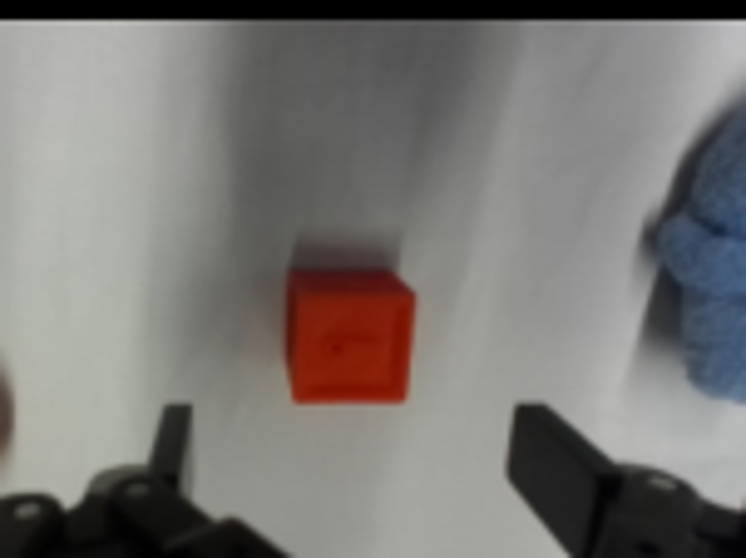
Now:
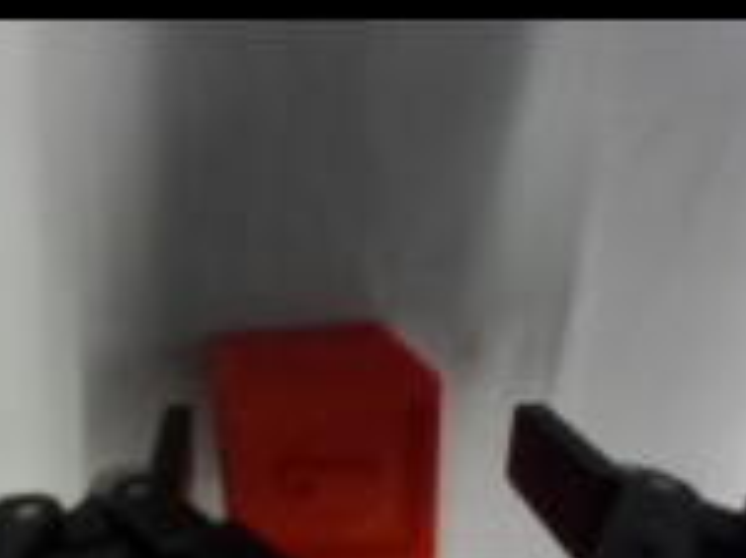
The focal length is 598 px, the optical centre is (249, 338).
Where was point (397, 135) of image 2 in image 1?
[407, 161]
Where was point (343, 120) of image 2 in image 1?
[377, 151]
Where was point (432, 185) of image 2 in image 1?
[426, 191]
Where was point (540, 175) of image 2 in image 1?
[490, 189]
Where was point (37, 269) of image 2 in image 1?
[194, 223]
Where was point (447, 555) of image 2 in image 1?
[419, 421]
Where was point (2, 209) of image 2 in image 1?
[179, 188]
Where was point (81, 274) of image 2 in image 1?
[219, 228]
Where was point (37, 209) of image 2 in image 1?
[199, 189]
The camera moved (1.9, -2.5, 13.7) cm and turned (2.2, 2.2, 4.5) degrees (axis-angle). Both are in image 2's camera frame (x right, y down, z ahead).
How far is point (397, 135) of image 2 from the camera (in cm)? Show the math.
In image 1: (407, 161)
Lens distortion: small
With the camera's turn undone = (407, 161) rotated by (-2.2, -2.2, -4.5) degrees = (368, 176)
Shift in y = 176 - 135 = 41 px
Pixels from centre = 176 - 338 = -162 px
Depth = (focal length * move down - pixels from centre * move ahead) / shift = (598 * (-2.5) - (-162) * 13.7) / 41 = (-1495 - (-2219.4)) / 41 = 724.4 / 41 = 17.7 cm
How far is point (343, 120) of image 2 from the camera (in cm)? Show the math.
In image 1: (377, 151)
Lens distortion: small
With the camera's turn undone = (377, 151) rotated by (-2.2, -2.2, -4.5) degrees = (338, 169)
Shift in y = 169 - 120 = 49 px
Pixels from centre = 169 - 338 = -169 px
Depth = (focal length * move down - pixels from centre * move ahead) / shift = (598 * (-2.5) - (-169) * 13.7) / 49 = (-1495 - (-2315.3)) / 49 = 820.3 / 49 = 16.7 cm
